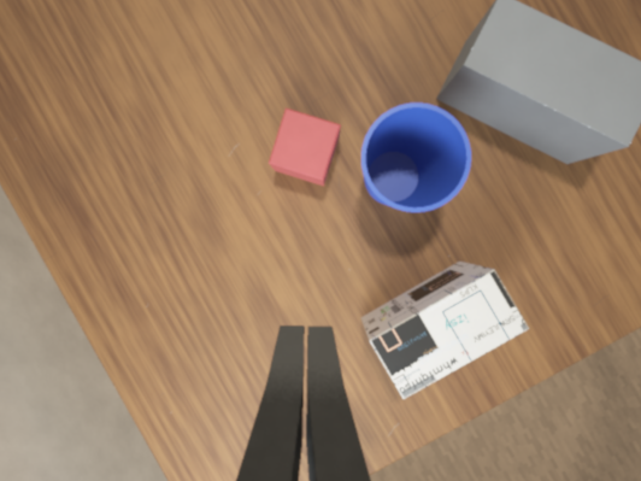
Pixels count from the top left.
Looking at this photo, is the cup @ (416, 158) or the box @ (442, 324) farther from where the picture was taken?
cup
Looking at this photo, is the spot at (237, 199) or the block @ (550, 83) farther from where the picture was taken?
spot at (237, 199)
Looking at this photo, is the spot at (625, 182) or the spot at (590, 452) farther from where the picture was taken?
spot at (590, 452)
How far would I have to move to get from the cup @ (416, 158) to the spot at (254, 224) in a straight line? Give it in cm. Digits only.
16.1
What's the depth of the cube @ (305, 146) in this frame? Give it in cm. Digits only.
36.4
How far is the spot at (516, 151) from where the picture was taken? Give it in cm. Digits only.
40.9
